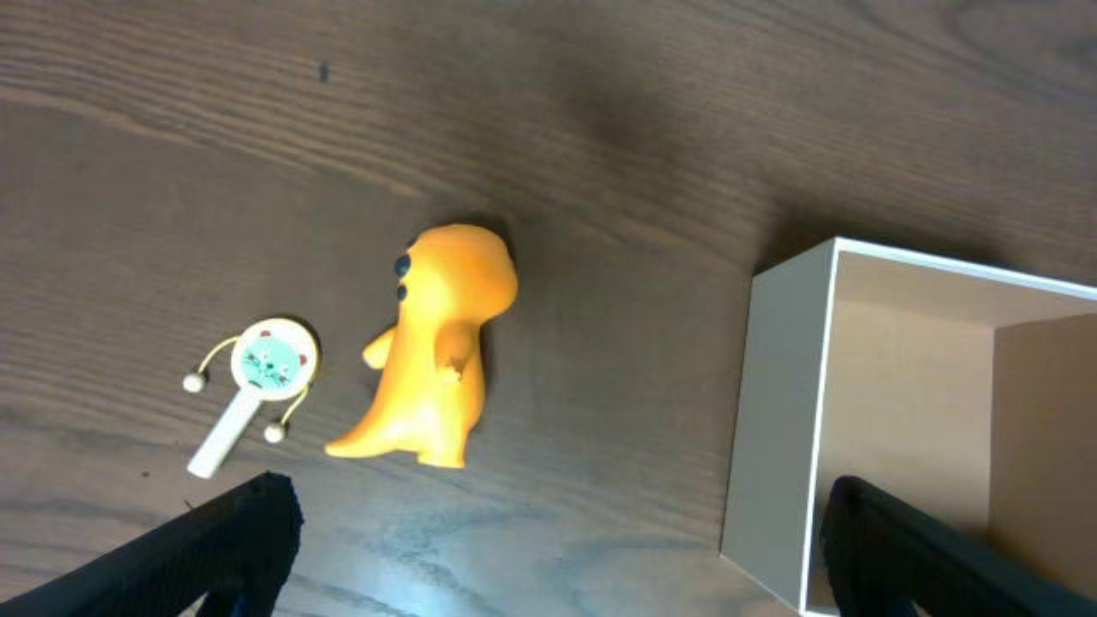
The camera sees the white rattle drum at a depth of 34.0 centimetres.
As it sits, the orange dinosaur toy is 8.3 centimetres tall.
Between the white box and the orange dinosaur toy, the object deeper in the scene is the white box.
